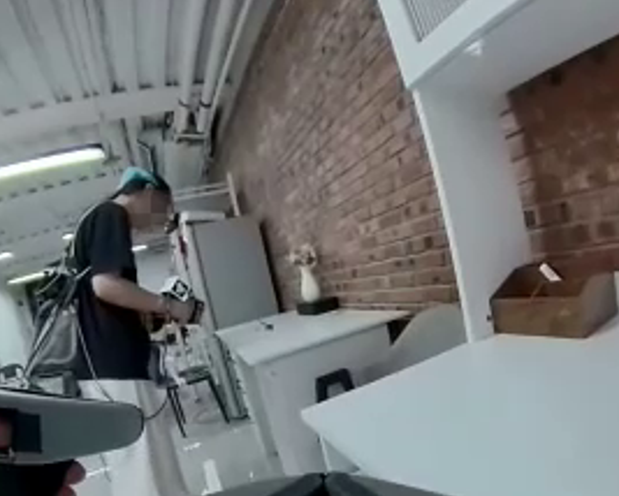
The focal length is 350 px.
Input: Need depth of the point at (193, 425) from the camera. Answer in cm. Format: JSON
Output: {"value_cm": 253.8}
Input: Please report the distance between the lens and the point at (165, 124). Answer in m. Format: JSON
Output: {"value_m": 3.619}
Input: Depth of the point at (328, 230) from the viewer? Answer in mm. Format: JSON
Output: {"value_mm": 1799}
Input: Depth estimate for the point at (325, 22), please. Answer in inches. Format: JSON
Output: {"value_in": 57.5}
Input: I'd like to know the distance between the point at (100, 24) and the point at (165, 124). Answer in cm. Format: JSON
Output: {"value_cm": 151.9}
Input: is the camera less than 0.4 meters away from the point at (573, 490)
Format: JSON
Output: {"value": true}
